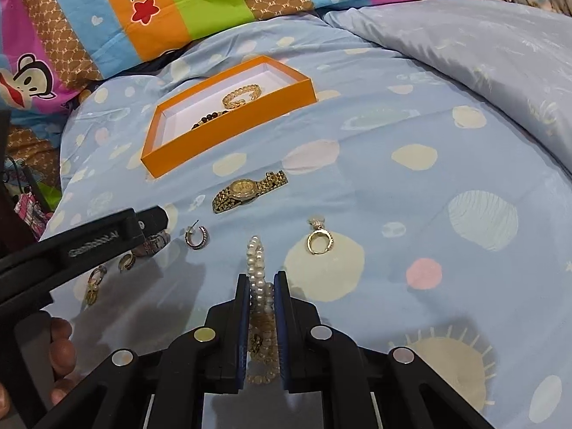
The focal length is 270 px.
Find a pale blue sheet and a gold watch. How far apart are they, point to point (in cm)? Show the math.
Pale blue sheet: pixel (484, 223), depth ≈ 11.6 cm
Gold watch: pixel (242, 190), depth ≈ 20.7 cm
Gap across the image ≈ 14.7 cm
Depth gap = 20.7 - 11.6 = 9.1 cm
Straight-line distance = √(gap across the image² + depth gap²) = √(14.7² + 9.1²) = 17.3 cm
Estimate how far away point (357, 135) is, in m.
0.209
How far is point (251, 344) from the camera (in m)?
0.111
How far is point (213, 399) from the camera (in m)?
0.115
